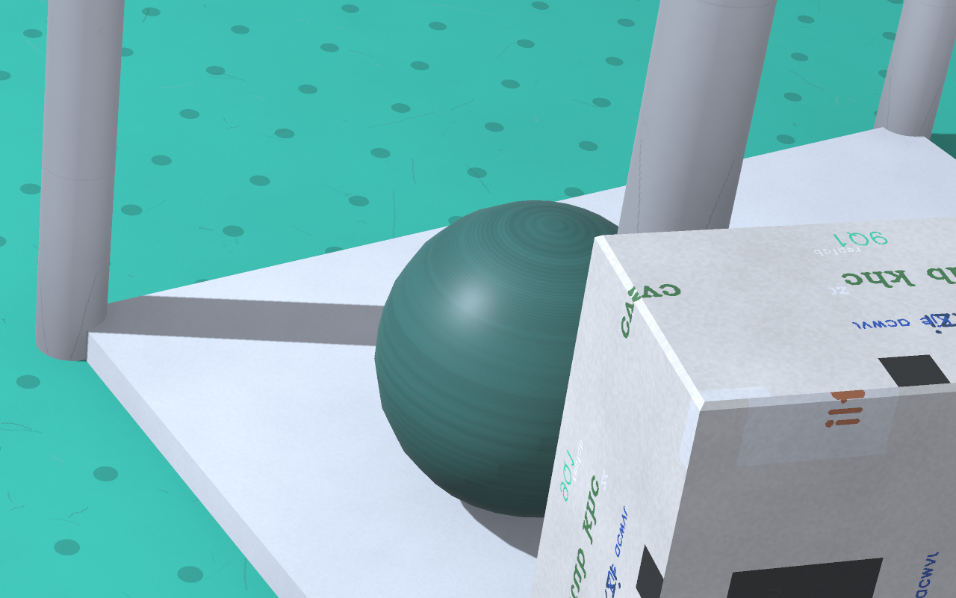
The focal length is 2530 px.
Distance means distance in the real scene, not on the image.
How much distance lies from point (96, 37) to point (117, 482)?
96 millimetres

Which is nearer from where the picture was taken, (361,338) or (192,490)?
(192,490)

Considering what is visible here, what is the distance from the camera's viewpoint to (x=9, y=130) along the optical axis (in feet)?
2.191

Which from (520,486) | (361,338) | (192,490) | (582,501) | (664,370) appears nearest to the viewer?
(664,370)

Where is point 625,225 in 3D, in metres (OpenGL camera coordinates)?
(0.022, 0.011, -0.376)

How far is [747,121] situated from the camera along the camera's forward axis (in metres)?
0.365

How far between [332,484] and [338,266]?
0.286ft

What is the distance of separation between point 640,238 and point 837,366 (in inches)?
1.39

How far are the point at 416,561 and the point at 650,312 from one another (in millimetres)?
209

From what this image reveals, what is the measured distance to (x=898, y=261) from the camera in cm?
34.6

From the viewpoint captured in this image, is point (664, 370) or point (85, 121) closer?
point (664, 370)

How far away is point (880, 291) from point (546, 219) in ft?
0.606

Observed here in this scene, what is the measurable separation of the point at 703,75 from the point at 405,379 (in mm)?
171

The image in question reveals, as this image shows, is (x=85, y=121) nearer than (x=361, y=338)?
Yes

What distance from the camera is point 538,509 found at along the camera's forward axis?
0.522 metres

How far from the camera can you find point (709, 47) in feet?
1.163

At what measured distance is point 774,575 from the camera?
33.1 centimetres

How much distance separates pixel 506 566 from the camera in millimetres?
529

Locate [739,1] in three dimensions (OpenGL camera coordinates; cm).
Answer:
(3.6, 4.1, -35.1)

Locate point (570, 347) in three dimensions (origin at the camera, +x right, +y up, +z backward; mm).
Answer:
(18, -10, -503)

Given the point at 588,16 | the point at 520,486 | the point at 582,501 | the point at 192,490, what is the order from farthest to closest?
1. the point at 588,16
2. the point at 192,490
3. the point at 520,486
4. the point at 582,501

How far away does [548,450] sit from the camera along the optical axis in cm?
50.7

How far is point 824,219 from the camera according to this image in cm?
66.7
